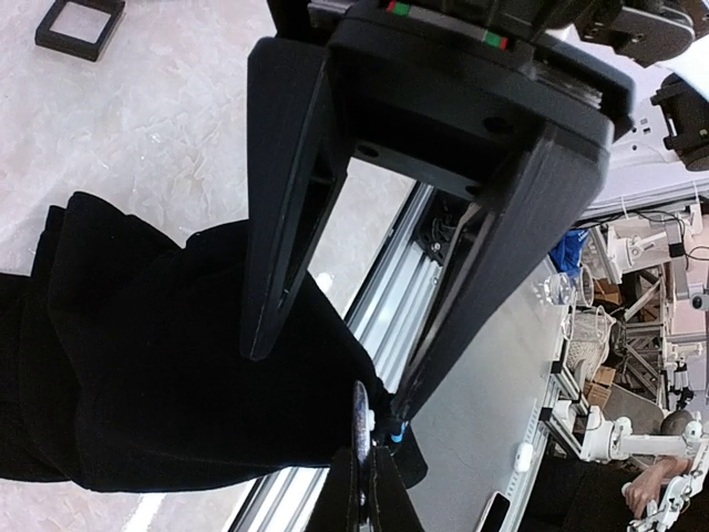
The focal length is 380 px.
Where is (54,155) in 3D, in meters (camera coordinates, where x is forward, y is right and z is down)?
(0.247, -0.247, -0.088)

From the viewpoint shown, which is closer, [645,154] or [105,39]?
[105,39]

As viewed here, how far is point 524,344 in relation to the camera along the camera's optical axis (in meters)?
0.671

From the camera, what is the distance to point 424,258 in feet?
1.701

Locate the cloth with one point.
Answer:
(167, 367)

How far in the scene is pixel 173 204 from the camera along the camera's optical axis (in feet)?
1.031

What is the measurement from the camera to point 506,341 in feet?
2.062

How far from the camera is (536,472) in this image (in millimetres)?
666

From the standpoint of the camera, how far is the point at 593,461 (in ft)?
2.592

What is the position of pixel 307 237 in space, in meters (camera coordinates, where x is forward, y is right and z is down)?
(0.117, -0.014, -0.008)

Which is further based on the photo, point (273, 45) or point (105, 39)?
point (105, 39)

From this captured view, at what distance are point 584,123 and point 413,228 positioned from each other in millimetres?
440

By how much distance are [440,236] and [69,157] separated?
45.5 cm

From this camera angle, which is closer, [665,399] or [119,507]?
[119,507]

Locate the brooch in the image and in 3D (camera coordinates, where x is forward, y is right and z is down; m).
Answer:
[360,416], at (0.096, 0.002, 0.040)

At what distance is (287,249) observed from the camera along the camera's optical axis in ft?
0.301

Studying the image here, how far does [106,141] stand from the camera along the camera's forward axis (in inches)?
10.94

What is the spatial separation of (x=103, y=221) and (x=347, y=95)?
25.4 centimetres

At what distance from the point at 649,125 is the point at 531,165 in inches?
15.06
